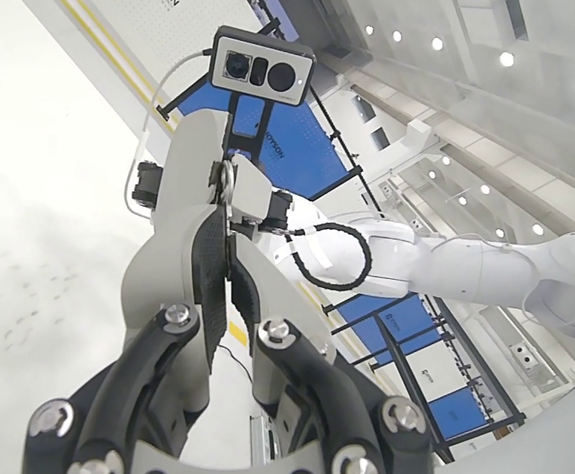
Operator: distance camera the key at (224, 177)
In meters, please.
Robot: I'd say 0.13 m.
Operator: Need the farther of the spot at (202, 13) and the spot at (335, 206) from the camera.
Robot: The spot at (335, 206) is farther.
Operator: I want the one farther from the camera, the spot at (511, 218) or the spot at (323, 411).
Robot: Looks like the spot at (511, 218).
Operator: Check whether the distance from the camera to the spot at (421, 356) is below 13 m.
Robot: Yep
